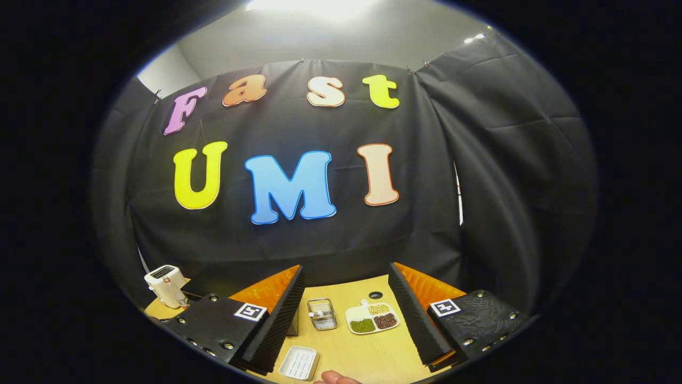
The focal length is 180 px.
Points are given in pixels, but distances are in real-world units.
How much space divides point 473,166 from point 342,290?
777 mm

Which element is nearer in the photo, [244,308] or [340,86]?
[244,308]

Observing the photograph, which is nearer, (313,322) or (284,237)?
(313,322)

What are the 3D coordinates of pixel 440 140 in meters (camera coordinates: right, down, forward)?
(0.466, -0.299, 0.667)

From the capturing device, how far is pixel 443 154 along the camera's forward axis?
666 mm

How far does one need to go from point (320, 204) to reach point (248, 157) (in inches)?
13.92

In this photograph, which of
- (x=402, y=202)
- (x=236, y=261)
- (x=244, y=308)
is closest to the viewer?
(x=244, y=308)

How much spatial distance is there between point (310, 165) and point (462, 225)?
744 mm

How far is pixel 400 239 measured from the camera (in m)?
0.71

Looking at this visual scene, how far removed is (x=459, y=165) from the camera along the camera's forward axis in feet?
2.00

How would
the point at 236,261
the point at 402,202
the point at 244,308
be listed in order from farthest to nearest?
the point at 402,202
the point at 236,261
the point at 244,308

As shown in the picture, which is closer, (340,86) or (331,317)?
(331,317)

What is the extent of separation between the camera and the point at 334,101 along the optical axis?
0.65 m

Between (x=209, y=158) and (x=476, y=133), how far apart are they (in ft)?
3.67

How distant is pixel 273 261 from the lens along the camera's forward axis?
1.931 feet

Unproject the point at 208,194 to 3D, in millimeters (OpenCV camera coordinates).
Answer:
(-529, -8, 522)

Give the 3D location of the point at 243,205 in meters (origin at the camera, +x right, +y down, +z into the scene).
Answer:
(-0.374, 0.038, 0.571)

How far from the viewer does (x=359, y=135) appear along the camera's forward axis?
0.68m

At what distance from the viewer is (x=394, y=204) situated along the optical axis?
0.70 metres

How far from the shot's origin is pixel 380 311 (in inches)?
16.04

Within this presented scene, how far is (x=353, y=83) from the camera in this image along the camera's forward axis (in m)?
0.68

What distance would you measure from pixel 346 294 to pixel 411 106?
1024mm

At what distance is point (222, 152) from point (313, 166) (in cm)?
39.2
